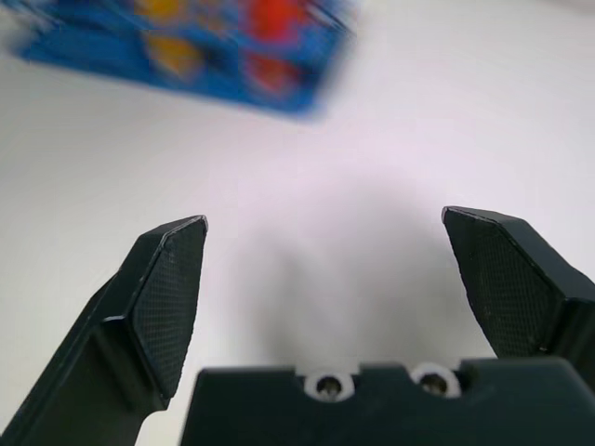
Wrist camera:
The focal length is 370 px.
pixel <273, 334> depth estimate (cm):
15
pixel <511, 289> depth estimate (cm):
7
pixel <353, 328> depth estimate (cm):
15
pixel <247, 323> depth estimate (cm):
15
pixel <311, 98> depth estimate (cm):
23
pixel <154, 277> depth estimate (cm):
7
